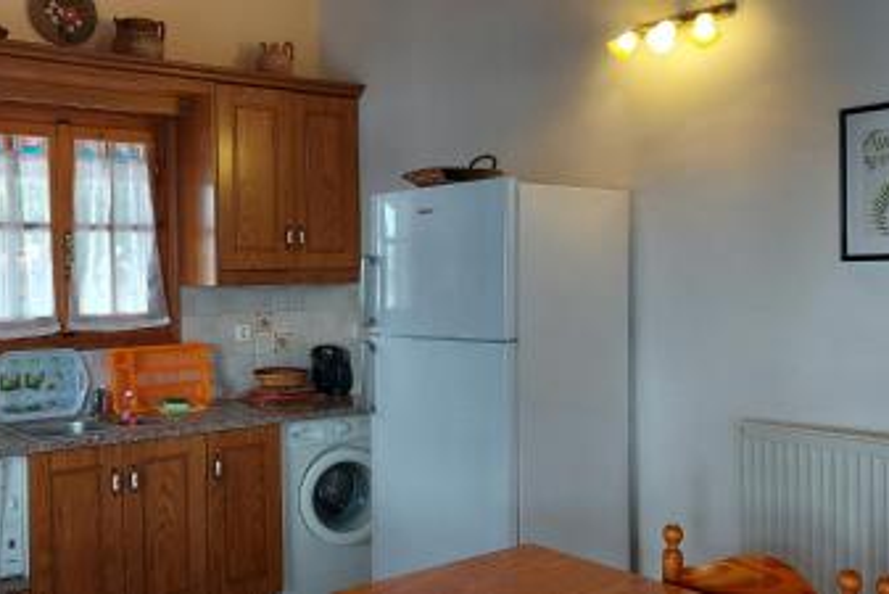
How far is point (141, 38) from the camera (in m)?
3.571
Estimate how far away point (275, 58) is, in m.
3.938
